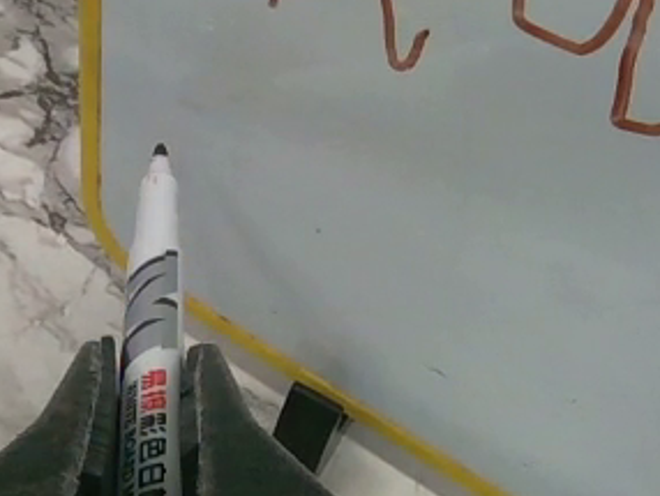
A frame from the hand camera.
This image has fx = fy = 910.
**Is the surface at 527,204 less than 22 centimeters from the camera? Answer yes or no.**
yes

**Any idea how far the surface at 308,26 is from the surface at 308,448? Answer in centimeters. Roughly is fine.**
10 centimeters

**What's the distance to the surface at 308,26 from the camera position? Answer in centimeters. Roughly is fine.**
17 centimeters

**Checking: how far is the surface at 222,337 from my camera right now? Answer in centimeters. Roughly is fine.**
25 centimeters

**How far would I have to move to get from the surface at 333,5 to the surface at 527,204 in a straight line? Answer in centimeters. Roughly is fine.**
5 centimeters

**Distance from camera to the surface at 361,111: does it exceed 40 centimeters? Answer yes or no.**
no

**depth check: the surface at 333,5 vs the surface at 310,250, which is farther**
the surface at 310,250

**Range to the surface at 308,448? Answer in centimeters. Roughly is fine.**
22 centimeters

